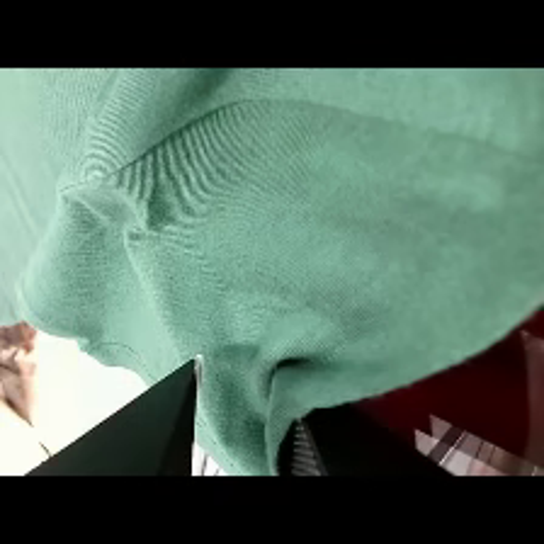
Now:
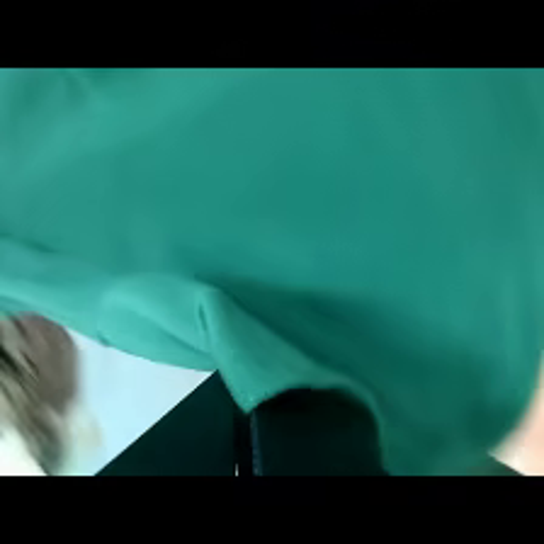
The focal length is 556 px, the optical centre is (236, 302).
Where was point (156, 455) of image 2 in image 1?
on the gripper
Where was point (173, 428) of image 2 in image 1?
on the gripper
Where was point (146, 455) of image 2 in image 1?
on the gripper
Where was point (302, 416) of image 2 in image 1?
on the gripper
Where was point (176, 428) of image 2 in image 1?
on the gripper
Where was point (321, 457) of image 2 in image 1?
on the gripper
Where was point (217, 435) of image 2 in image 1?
on the gripper
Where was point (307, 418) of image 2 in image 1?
on the gripper
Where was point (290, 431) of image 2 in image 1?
on the gripper
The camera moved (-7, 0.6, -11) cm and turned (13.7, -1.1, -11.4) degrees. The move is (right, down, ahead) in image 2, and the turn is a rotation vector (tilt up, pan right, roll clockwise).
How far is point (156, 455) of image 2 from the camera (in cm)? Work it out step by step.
Match in image 1: it moves with the camera, so can't triangulate
Estimated depth ≈ 10.7 cm
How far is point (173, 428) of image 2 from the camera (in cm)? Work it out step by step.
Match in image 1: it moves with the camera, so can't triangulate
Estimated depth ≈ 11.8 cm
